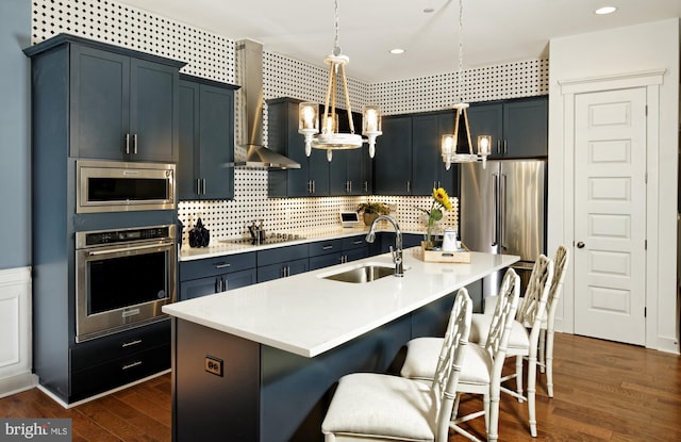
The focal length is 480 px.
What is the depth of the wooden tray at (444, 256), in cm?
364.6
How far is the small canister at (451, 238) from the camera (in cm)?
371.9
